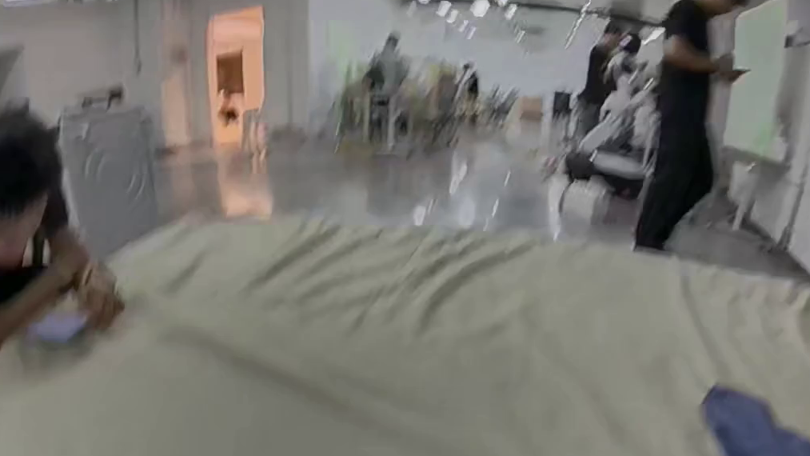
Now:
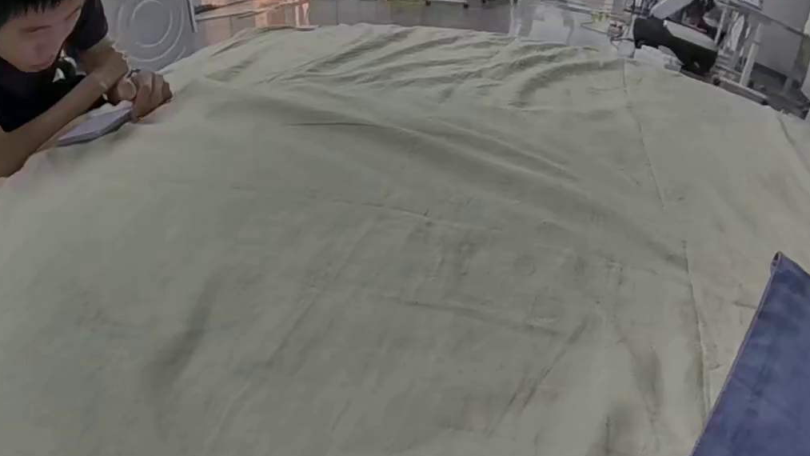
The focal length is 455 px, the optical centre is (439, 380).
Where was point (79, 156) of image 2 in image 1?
[46, 364]
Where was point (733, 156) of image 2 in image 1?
[619, 348]
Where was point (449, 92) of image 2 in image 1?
[362, 318]
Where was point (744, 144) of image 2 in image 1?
[635, 326]
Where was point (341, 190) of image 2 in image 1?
[261, 451]
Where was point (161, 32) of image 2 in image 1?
[125, 184]
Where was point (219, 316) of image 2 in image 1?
out of view
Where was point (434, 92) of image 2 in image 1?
[349, 319]
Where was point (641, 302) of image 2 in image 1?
out of view
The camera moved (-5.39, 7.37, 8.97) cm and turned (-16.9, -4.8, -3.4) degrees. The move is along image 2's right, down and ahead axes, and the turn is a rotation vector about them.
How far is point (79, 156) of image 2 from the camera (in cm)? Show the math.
In image 1: (46, 364)
Lens distortion: too large to triangulate
Estimated depth: about 39.0 cm
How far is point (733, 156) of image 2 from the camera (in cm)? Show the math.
In image 1: (619, 348)
Lens distortion: too large to triangulate
Estimated depth: about 41.0 cm
